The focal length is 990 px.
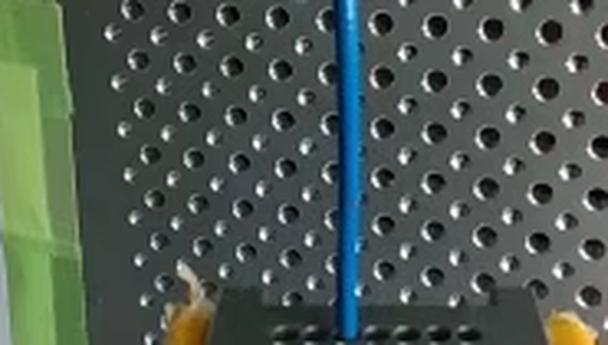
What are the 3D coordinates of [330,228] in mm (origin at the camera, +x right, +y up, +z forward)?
(11, -23, 397)

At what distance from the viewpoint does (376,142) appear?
1.227 ft

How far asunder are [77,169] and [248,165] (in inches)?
3.13

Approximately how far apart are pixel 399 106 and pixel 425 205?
4.0cm

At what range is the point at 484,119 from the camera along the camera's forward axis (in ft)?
1.169

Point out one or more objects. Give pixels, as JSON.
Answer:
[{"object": "blue cable", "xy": [346, 60]}]

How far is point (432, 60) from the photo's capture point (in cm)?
35.5

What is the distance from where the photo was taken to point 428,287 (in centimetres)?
39.0

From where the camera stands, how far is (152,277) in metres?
0.435

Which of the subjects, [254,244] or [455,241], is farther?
[254,244]

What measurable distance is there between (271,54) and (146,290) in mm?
129

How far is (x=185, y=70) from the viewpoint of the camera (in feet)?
1.292

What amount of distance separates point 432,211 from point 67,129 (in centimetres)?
15.8

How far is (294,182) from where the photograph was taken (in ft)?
1.289

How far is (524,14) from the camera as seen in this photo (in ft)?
1.107

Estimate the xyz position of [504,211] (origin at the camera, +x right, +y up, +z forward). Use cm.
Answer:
(7.6, -1.5, 36.9)

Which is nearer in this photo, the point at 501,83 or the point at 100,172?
the point at 501,83

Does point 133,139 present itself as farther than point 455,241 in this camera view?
Yes
